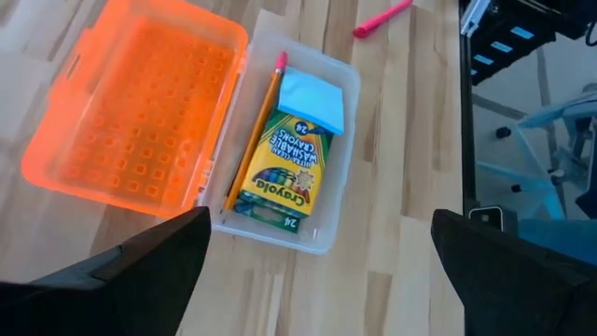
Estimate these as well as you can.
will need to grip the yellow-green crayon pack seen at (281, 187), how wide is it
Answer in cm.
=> About 7 cm.
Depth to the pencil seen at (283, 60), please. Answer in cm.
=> About 35 cm.
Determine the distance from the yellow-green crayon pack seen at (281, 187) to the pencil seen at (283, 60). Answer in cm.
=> About 16 cm.
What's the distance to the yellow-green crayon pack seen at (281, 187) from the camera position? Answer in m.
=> About 0.29 m.
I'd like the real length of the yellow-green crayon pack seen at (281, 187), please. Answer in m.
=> About 0.17 m.
